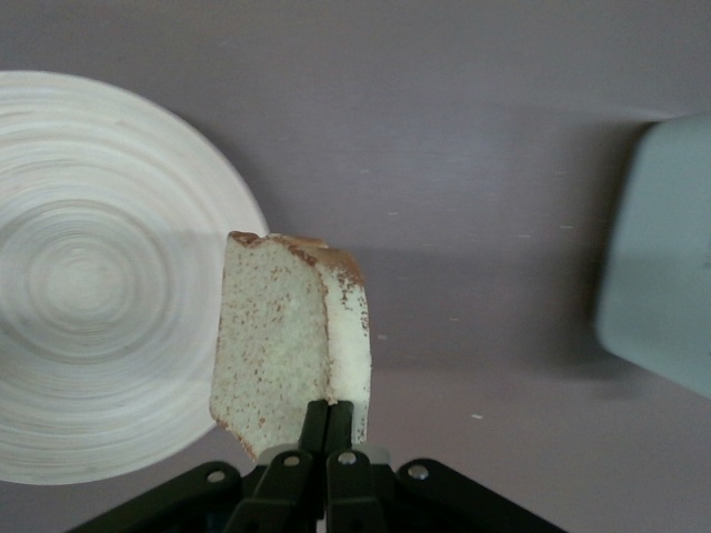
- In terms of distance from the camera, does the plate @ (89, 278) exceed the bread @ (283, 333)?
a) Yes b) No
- a)
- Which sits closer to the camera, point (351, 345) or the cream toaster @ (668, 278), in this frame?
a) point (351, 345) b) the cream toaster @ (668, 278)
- a)
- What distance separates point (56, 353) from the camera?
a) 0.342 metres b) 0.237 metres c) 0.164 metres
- a)
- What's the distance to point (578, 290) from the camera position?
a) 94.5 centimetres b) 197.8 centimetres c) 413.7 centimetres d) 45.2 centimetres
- d)
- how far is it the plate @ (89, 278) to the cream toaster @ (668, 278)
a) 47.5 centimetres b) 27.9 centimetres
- a)
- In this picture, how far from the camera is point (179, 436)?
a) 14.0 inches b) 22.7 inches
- a)
